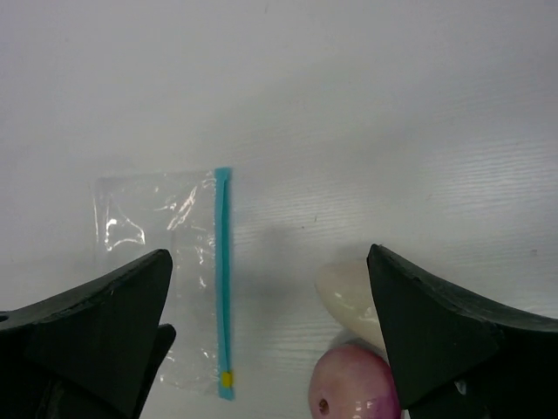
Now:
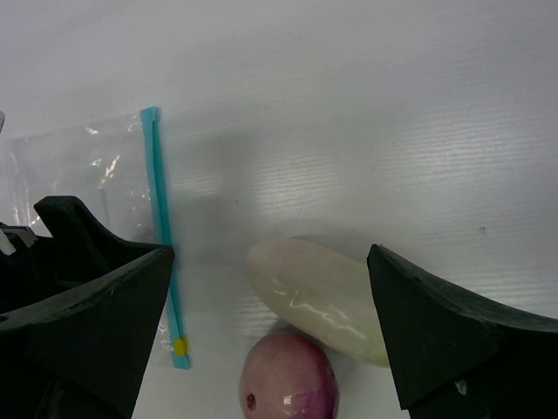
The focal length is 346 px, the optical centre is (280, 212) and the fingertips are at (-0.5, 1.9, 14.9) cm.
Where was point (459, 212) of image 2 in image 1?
[511, 236]
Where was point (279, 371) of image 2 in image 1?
[349, 378]
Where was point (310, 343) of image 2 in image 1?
[375, 354]
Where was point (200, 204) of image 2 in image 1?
[268, 235]
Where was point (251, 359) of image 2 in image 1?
[320, 368]
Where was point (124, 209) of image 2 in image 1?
[190, 251]
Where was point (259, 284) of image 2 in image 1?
[329, 300]
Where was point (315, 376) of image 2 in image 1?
[383, 383]
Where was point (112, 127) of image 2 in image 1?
[187, 179]
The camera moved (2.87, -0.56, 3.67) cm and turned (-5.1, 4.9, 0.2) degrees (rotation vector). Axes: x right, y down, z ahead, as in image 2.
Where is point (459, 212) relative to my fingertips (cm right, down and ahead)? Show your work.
Same point in image 1: (511, 236)
Lens distortion: small, but there's too little parallax to triangulate reliably
Depth ≈ 22.8 cm
Right of the camera = (x - centre x) * depth / focal length = (459 - 280) * 22.8 / 346 = 11.8 cm
Down from the camera = (y - centre y) * depth / focal length = (212 - 212) * 22.8 / 346 = 0.0 cm
From the fingertips = (right, down, depth) - fingertips = (11.8, 0.0, 22.8) - (-0.5, 1.9, 14.9) = (12.3, -1.9, 7.9) cm
Between the fingers? no
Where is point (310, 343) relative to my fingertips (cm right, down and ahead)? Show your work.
Same point in image 1: (375, 354)
Lens distortion: small
With the camera's turn undone = (375, 354) rotated by (5.1, -4.9, -0.2) degrees = (342, 317)
Shift in x = 342 - 310 = 32 px
Pixels from centre = 342 - 280 = 62 px
Depth = (focal length * move right - pixels from centre * move ahead) / shift = (346 * 2.87 - 62 * 3.67) / 32 = (993.02 - 227.54) / 32 = 765.48 / 32 = 23.9 cm
Right of the camera = (x - centre x) * depth / focal length = (310 - 280) * 23.9 / 346 = 2.1 cm
Down from the camera = (y - centre y) * depth / focal length = (343 - 212) * 23.9 / 346 = 9.0 cm
From the fingertips = (right, down, depth) - fingertips = (2.1, 9.0, 23.9) - (-0.5, 1.9, 14.9) = (2.6, 7.1, 9.0) cm
Between the fingers? no
